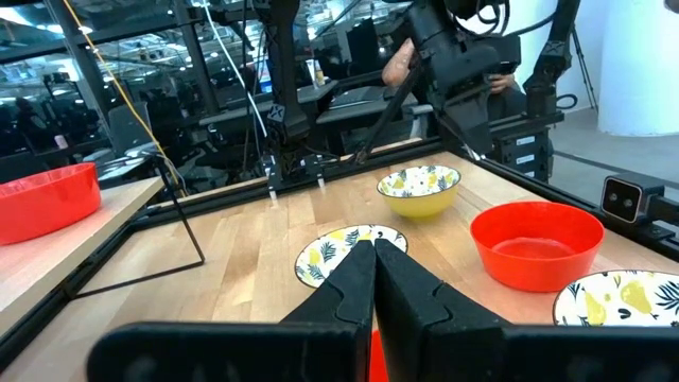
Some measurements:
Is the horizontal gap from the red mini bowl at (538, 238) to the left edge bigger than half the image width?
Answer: yes
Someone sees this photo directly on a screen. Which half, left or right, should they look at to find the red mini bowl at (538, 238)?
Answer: right
